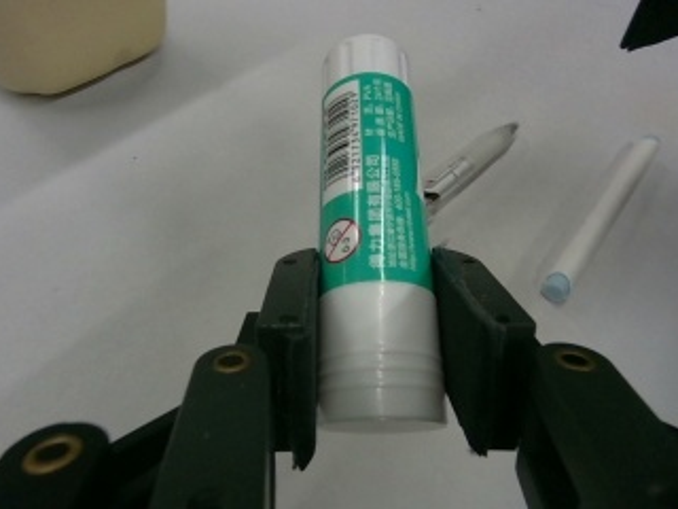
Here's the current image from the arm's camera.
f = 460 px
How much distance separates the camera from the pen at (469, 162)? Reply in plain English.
The estimated depth of the pen at (469, 162) from the camera is 23.3 cm.

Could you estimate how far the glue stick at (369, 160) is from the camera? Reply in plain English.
The glue stick at (369, 160) lies at roughly 9.2 cm from the camera.

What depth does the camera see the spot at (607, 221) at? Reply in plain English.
The photo places the spot at (607, 221) at a depth of 23.9 cm.

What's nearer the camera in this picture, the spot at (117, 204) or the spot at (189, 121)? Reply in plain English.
The nearer to the camera, of the spot at (117, 204) and the spot at (189, 121), is the spot at (117, 204).

